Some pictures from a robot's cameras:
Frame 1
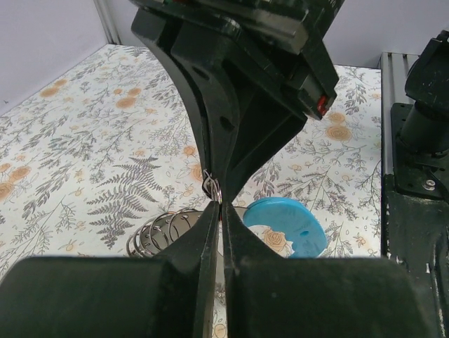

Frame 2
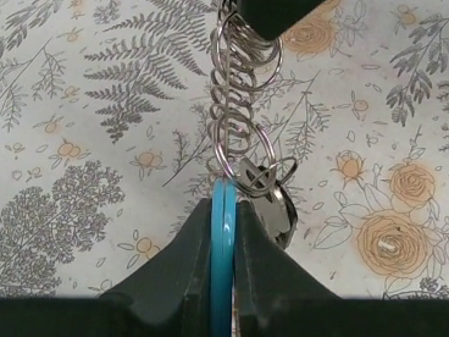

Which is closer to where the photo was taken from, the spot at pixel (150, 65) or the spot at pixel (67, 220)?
The spot at pixel (67, 220).
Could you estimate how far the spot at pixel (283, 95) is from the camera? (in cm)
33.0 centimeters.
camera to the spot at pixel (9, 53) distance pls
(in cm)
38.6 centimeters.
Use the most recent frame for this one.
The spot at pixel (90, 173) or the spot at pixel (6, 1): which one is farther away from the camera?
The spot at pixel (6, 1).
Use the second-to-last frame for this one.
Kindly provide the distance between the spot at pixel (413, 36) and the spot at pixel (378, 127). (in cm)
29.2 centimeters.
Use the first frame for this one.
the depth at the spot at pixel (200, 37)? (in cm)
9.1 centimeters.
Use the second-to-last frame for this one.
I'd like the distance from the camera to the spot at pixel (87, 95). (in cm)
57.8 centimeters.
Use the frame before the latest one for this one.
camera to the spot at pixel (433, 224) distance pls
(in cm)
31.1 centimeters.
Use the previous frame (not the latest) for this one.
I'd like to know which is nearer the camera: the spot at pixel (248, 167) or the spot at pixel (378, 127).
The spot at pixel (248, 167).
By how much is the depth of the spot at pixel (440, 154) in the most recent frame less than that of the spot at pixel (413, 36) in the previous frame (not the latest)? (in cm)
27.6 centimeters.
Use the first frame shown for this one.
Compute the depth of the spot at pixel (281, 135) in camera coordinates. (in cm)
17.0 centimeters.
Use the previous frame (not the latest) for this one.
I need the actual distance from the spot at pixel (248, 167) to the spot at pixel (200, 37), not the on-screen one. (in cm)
9.9 centimeters.
